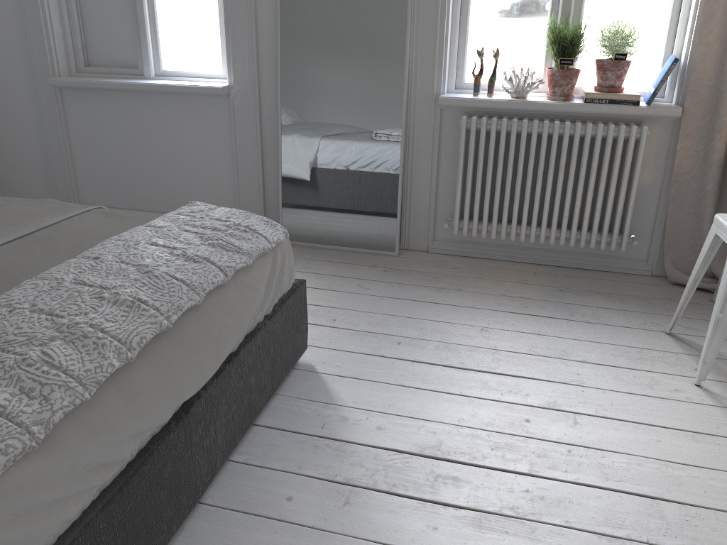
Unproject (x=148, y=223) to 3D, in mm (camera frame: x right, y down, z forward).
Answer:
(-646, -142, 1894)

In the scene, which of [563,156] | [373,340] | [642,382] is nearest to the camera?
[642,382]

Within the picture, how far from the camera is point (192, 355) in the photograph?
1.44 metres

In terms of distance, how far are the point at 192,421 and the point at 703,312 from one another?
2267mm

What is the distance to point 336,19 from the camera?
3.06 metres

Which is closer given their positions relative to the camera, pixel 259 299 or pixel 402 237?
pixel 259 299

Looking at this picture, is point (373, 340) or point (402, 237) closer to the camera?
point (373, 340)

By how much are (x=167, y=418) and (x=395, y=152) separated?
211 centimetres

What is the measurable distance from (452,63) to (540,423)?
1875 mm

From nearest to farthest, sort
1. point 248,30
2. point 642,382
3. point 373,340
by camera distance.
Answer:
point 642,382, point 373,340, point 248,30

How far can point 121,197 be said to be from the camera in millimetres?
3818

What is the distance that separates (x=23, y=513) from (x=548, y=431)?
1461 millimetres

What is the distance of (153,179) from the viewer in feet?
12.2

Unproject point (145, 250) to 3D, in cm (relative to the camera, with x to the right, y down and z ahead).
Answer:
(-57, -5, 165)

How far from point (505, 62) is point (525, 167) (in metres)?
0.52

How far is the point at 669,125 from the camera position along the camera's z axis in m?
2.89

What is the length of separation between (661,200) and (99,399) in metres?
2.70

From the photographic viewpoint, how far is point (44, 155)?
3.86 m

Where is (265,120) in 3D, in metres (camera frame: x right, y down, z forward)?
(-0.53, -0.81, 3.39)

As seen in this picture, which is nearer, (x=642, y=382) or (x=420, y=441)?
(x=420, y=441)

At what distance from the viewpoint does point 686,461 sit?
182cm

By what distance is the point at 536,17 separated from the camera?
298 centimetres

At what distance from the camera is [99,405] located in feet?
3.89
